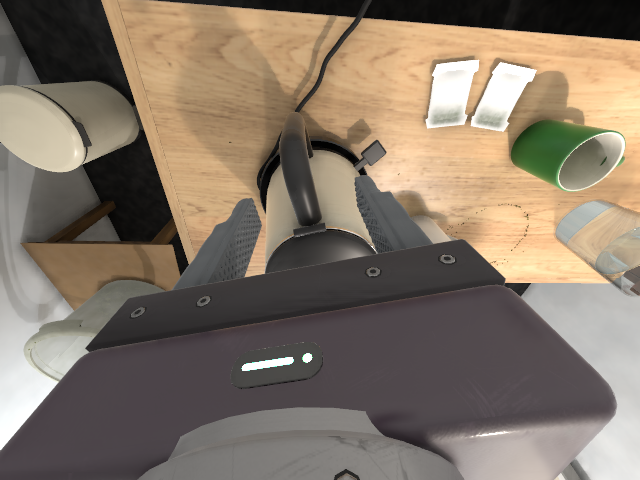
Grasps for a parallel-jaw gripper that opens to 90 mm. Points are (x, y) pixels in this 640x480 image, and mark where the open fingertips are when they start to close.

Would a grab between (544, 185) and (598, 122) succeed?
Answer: Yes

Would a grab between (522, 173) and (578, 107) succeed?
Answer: No

